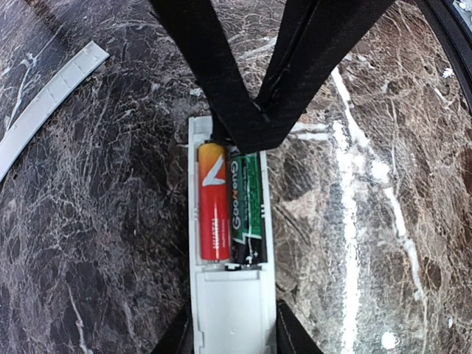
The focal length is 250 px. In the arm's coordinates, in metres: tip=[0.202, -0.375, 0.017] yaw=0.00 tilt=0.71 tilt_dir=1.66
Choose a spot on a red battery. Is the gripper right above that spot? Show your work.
Red battery: pixel (212, 155)
Where the gripper would land: (236, 312)
Error right in the image: about -0.006 m
Error up in the image: about 0.060 m
Image right, in the arm's axes = (cos(yaw), sin(yaw)) = (cos(0.00), sin(0.00)) = (1.000, 0.000)
Image up, in the arm's axes = (-sin(yaw), cos(yaw)) = (0.000, 1.000)
Move = error right * image right + error up * image up = -0.006 * (1.000, 0.000) + 0.060 * (0.000, 1.000) = (-0.006, 0.060) m
Target = tip + move = (0.202, -0.375) + (-0.006, 0.060) = (0.196, -0.315) m
Distance to move = sqrt((-0.006)^2 + 0.060^2) = 0.060 m
Lined up (within 0.02 m)? 0.060 >= 0.02, so no
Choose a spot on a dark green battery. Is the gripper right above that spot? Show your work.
Dark green battery: pixel (248, 245)
Where the gripper would land: (236, 312)
Error right in the image: about 0.006 m
Error up in the image: about 0.028 m
Image right, in the arm's axes = (cos(yaw), sin(yaw)) = (cos(0.00), sin(0.00)) = (1.000, 0.000)
Image up, in the arm's axes = (-sin(yaw), cos(yaw)) = (0.000, 1.000)
Move = error right * image right + error up * image up = 0.006 * (1.000, 0.000) + 0.028 * (0.000, 1.000) = (0.006, 0.028) m
Target = tip + move = (0.202, -0.375) + (0.006, 0.028) = (0.208, -0.347) m
Distance to move = sqrt(0.006^2 + 0.028^2) = 0.029 m
Lined up (within 0.02 m)? 0.029 >= 0.02, so no
